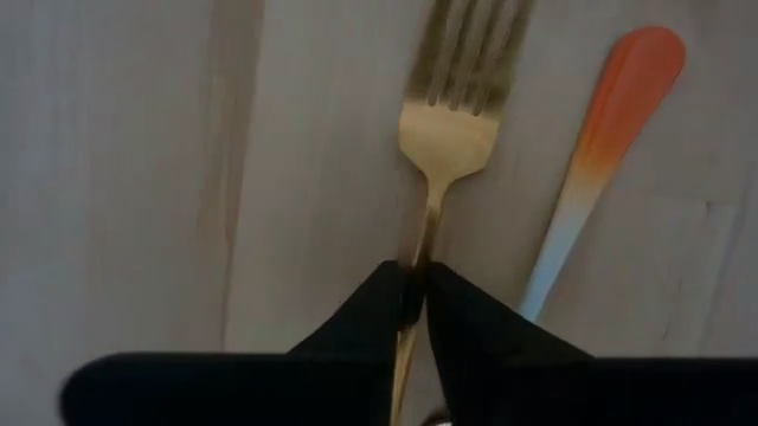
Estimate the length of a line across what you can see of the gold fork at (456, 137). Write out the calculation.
Actual span ~ 2.5 cm
Edge pixels: (399, 123), (492, 146)
Span in pixels = sqrt((492 - 399)**2 + (146 - 123)**2) = 96 px
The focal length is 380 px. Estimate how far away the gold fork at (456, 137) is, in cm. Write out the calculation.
Distance = focal length * actual span / span in pixels = 380 * 2.5 / 96 = 9.9 cm
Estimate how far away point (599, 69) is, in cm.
10.1
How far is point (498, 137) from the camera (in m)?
0.10
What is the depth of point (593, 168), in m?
0.10
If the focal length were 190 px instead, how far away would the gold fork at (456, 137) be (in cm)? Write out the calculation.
Distance = focal length * actual span / span in pixels = 190 * 2.5 / 96 = 4.9 cm
